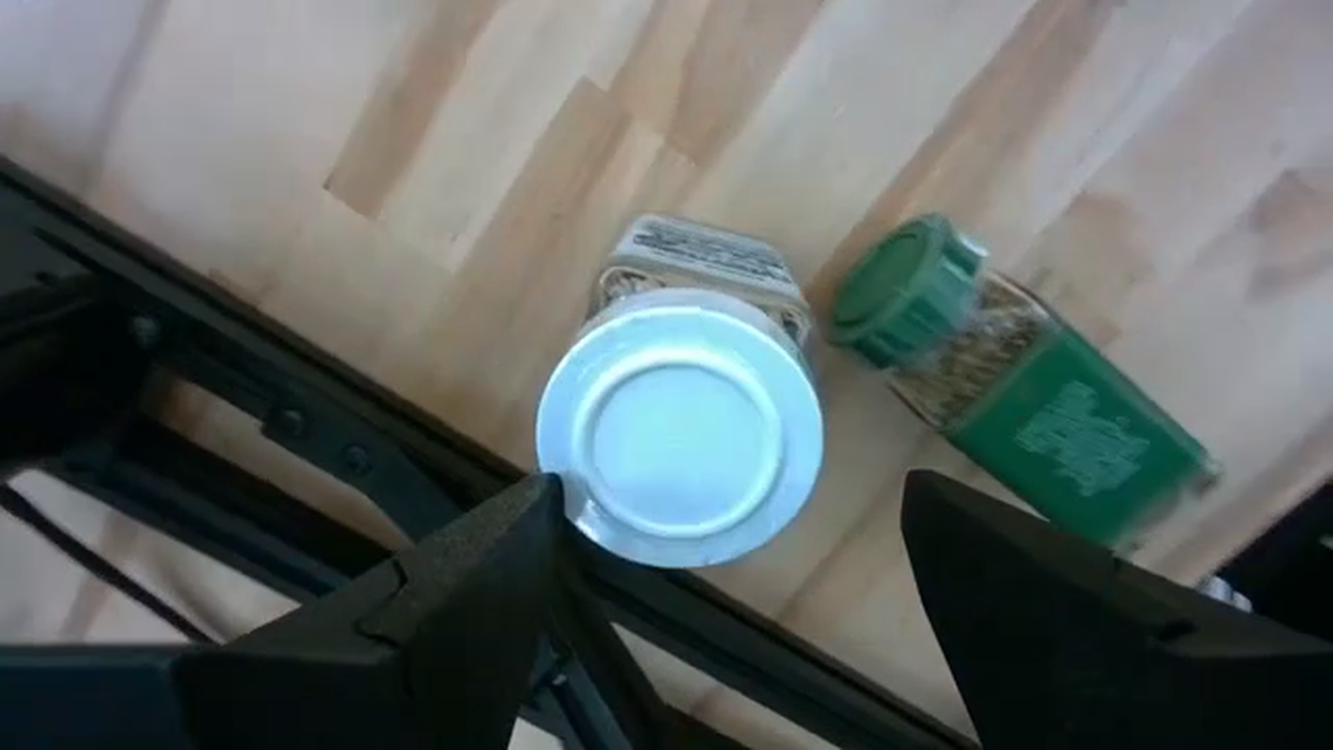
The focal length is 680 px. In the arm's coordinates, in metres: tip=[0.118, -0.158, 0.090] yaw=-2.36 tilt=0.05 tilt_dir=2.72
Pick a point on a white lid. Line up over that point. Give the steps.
White lid: at (677, 426)
Spot straight below the gripper: (734, 498)
Gap right in the picture ≈ -0.009 m
Gap up in the picture ≈ 0.013 m
Picture right, in the arm's axes = (cos(yaw), sin(yaw)) = (cos(-2.36), sin(-2.36)) = (-0.710, -0.704)
Picture up, in the arm's axes = (-sin(yaw), cos(yaw)) = (0.704, -0.710)
Move = gap right × picture right + gap up × picture up = -0.009 × (-0.710, -0.704) + 0.013 × (0.704, -0.710) = (0.016, -0.003) m
Goal = tip + move = (0.118, -0.158) + (0.016, -0.003) = (0.134, -0.161) m
Distance to move = √(0.016² + (-0.003)²) = 0.016 m
Lined up before the move (within 0.02 m)? 0.016 < 0.02, so yes
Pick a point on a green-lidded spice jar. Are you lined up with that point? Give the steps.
Green-lidded spice jar: at (1023, 376)
Spot straight below the gripper: (734, 498)
Gap right in the picture ≈ 0.081 m
Gap up in the picture ≈ -0.006 m, after correcting for the viewing angle (in raw pixels, the point is above the landing spot)
Picture right, in the arm's axes = (cos(yaw), sin(yaw)) = (cos(-2.36), sin(-2.36)) = (-0.710, -0.704)
Picture up, in the arm's axes = (-sin(yaw), cos(yaw)) = (0.704, -0.710)
Move = gap right × picture right + gap up × picture up = 0.081 × (-0.710, -0.704) + (-0.006) × (0.704, -0.710) = (-0.062, -0.053) m
Goal = tip + move = (0.118, -0.158) + (-0.062, -0.053) = (0.056, -0.211) m
Distance to move = √((-0.062)² + (-0.053)²) = 0.082 m
Lined up (within 0.02 m)? 0.082 ≥ 0.02, so no
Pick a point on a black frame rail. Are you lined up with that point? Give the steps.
Black frame rail: at (259, 371)
Spot straight below the gripper: (734, 498)
Gap right in the picture ≈ -0.125 m
Gap up in the picture ≈ -0.010 m, after correcting for the viewing angle (in raw pixels, the point is above the landing spot)
Picture right, in the arm's axes = (cos(yaw), sin(yaw)) = (cos(-2.36), sin(-2.36)) = (-0.710, -0.704)
Picture up, in the arm's axes = (-sin(yaw), cos(yaw)) = (0.704, -0.710)
Move = gap right × picture right + gap up × picture up = -0.125 × (-0.710, -0.704) + (-0.010) × (0.704, -0.710) = (0.082, 0.095) m
Goal = tip + move = (0.118, -0.158) + (0.082, 0.095) = (0.200, -0.063) m
Distance to move = √(0.082² + 0.095²) = 0.125 m
Lined up (within 0.02 m)? 0.125 ≥ 0.02, so no
